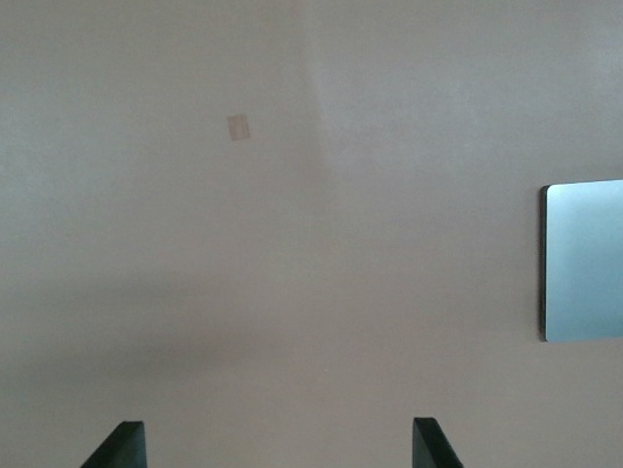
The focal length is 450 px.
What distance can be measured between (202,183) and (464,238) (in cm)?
34.1

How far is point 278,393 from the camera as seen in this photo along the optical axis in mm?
596

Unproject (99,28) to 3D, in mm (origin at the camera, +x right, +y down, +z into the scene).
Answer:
(-249, -241, 541)

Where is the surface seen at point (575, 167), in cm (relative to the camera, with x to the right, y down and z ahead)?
(33.9, -8.4, 58.4)

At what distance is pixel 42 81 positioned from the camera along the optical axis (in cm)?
54.4

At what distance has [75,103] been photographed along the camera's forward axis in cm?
54.8

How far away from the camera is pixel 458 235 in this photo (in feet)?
1.92

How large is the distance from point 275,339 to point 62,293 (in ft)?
0.91

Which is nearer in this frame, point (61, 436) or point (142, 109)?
point (142, 109)

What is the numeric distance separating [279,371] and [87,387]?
25.6 centimetres

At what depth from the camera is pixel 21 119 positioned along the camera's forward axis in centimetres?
54.7

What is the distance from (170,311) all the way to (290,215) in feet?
0.65

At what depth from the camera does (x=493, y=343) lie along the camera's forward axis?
0.60 meters

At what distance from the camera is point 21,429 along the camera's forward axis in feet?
1.92

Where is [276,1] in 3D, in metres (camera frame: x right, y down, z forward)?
(-0.042, -0.274, 0.547)

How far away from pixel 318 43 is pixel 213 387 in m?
0.46

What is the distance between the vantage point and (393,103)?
1.856ft

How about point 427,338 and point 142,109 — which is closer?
point 142,109

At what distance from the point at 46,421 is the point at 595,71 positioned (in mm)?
841

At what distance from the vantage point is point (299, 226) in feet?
1.89
